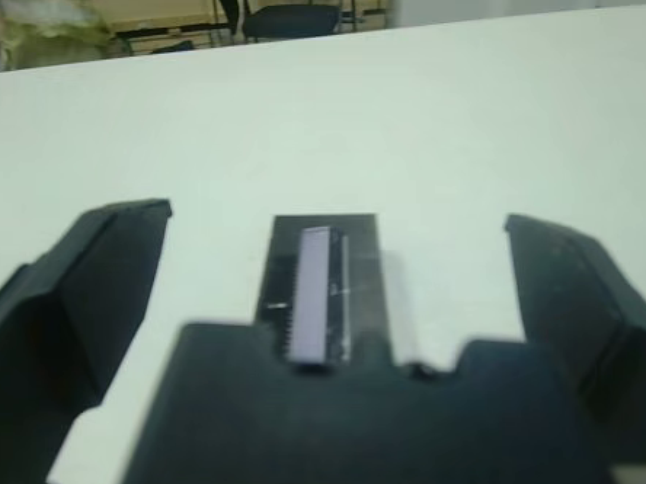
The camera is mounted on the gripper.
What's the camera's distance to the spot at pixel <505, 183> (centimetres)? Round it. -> about 28 cm
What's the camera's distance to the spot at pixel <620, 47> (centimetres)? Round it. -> about 50 cm
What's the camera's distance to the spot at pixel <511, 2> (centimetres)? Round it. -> about 250 cm
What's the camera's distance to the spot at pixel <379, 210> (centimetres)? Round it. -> about 26 cm
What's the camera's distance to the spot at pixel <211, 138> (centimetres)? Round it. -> about 35 cm
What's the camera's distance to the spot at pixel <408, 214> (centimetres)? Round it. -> about 25 cm
